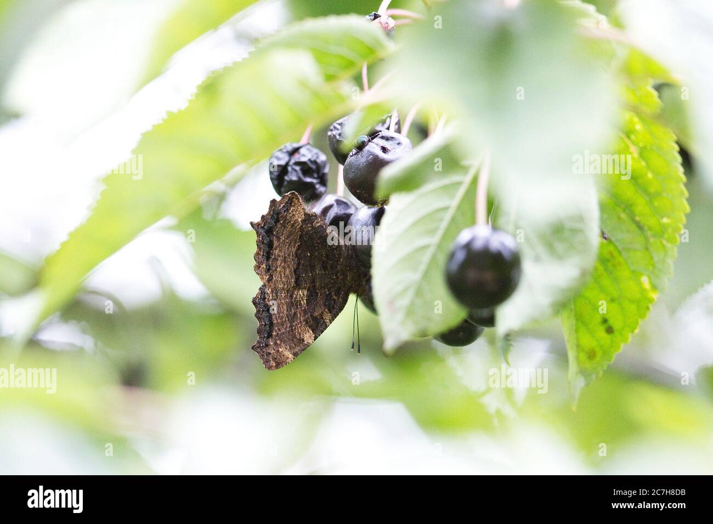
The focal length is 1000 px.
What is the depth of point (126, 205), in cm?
15.8
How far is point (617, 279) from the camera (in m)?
0.175
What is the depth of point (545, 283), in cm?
14.8
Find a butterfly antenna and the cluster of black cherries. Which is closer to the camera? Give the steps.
Butterfly antenna: pixel (358, 333), depth: about 23.1 cm
Cluster of black cherries: pixel (363, 164), depth: about 17.6 cm
Compare the depths: 17.6 < 23.1
Answer: cluster of black cherries
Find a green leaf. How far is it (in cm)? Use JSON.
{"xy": [214, 142], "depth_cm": 15.8}
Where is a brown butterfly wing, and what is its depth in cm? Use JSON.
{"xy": [296, 280], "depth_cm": 17.7}
